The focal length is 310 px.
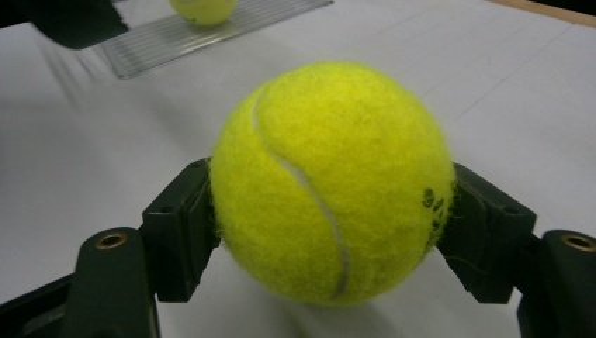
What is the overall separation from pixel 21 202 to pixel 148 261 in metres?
0.15

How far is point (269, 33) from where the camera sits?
29.5 centimetres

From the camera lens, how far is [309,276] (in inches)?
2.74

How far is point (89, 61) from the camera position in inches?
10.35

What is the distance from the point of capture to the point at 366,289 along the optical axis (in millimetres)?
72

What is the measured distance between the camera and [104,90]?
0.23m

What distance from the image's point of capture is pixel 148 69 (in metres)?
0.25

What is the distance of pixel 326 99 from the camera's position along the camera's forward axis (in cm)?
6.6

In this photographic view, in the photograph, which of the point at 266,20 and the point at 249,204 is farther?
the point at 266,20

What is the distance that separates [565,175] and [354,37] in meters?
0.20

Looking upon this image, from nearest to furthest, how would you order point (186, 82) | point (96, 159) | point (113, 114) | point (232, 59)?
point (96, 159) < point (113, 114) < point (186, 82) < point (232, 59)

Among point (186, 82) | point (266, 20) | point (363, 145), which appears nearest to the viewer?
point (363, 145)

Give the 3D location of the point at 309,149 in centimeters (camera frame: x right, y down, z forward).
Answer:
(0.3, -0.4, 6.3)

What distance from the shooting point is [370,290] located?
0.238 feet

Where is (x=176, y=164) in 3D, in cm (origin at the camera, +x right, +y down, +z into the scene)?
(-7.1, -0.3, 17.9)

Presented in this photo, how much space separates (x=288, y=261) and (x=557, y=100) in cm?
24.5

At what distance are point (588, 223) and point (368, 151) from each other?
15.5cm

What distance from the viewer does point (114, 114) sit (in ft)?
0.69

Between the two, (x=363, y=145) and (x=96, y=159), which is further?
(x=96, y=159)

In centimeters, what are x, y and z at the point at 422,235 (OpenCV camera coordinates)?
(2.9, 1.5, 7.1)

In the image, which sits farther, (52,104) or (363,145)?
(52,104)
